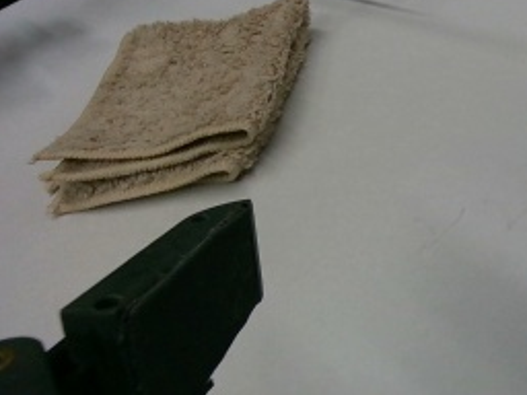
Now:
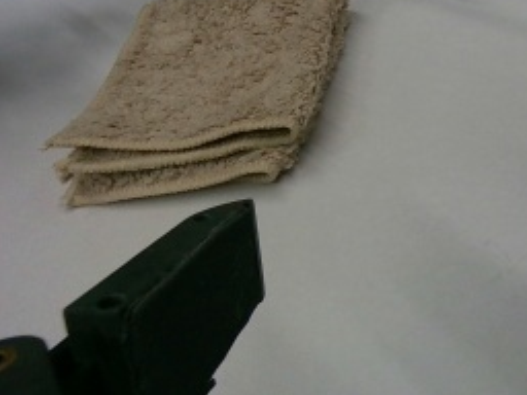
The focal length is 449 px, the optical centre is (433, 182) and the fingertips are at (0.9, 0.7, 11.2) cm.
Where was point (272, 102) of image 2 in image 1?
[233, 110]
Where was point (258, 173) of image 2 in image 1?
[220, 173]
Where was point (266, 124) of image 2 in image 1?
[225, 128]
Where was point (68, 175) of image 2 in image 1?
[56, 187]
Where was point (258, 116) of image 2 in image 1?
[219, 122]
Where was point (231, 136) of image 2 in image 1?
[196, 142]
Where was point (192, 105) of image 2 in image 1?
[165, 118]
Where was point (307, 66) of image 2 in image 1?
[265, 77]
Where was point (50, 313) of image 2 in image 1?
[43, 316]
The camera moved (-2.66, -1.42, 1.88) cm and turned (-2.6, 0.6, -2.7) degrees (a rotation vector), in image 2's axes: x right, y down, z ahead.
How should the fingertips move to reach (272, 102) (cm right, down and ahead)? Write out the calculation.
Same point in image 1: (233, 110)
Lens distortion: small
Corrected for the turn = (233, 110) rotated by (2.6, -0.6, 2.7) degrees = (230, 79)
Disparity in x = 230 − 272 = -42 px
Pixels from centre = 230 − 433 = -203 px
Depth = (focal length × move right − pixels from centre × move ahead) ÷ disparity = (449 × (-2.66) − (-203) × 1.88) ÷ (-42) = (-1194.34 − (-381.64)) ÷ (-42) = -812.7 ÷ (-42) = 19.4 cm
Right of the camera = (x − centre x) × depth ÷ focal length = (272 − 433) × 19.4 ÷ 449 = -7.0 cm
Down from the camera = (y − centre y) × depth ÷ focal length = (102 − 182) × 19.4 ÷ 449 = -3.5 cm
From the fingertips = (right, down, depth) − fingertips = (-7.0, -3.5, 19.4) − (0.9, 0.7, 11.2) = (-7.9, -4.2, 8.2) cm
If I closed now, would that point be between the fingertips? no
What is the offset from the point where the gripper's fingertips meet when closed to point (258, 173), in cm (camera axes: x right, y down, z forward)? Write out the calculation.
Same point in image 1: (220, 173)
Lens distortion: small
Corrected for the turn = (220, 173) rotated by (2.6, -0.6, 2.7) degrees = (215, 142)
Disparity in x = 215 − 258 = -43 px
Pixels from centre = 215 − 433 = -218 px
Depth = (focal length × move right − pixels from centre × move ahead) ÷ disparity = (449 × (-2.66) − (-218) × 1.88) ÷ (-43) = (-1194.34 − (-409.84)) ÷ (-43) = -784.5 ÷ (-43) = 18.2 cm
Right of the camera = (x − centre x) × depth ÷ focal length = (258 − 433) × 18.2 ÷ 449 = -7.1 cm
Down from the camera = (y − centre y) × depth ÷ focal length = (173 − 182) × 18.2 ÷ 449 = -0.4 cm
From the fingertips = (right, down, depth) − fingertips = (-7.1, -0.4, 18.2) − (0.9, 0.7, 11.2) = (-8.0, -1.1, 7.0) cm
If I closed now, would that point be between the fingertips? no
